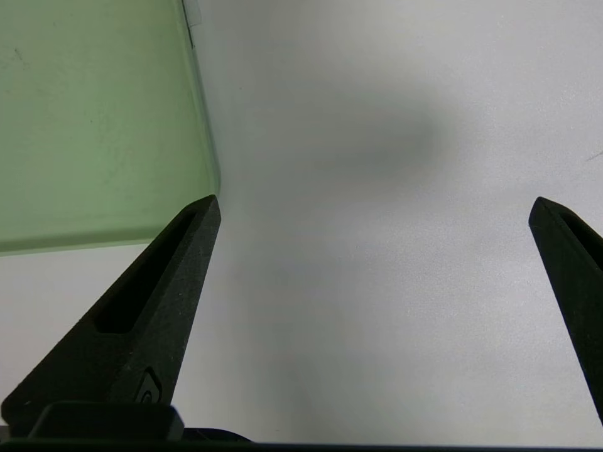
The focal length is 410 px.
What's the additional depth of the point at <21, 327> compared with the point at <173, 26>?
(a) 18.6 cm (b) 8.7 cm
(b) 8.7 cm

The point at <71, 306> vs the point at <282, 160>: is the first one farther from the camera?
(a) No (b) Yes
(b) Yes

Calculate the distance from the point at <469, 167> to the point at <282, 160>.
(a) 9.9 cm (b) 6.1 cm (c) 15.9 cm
(a) 9.9 cm

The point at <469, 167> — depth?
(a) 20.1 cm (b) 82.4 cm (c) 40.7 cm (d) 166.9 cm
(a) 20.1 cm

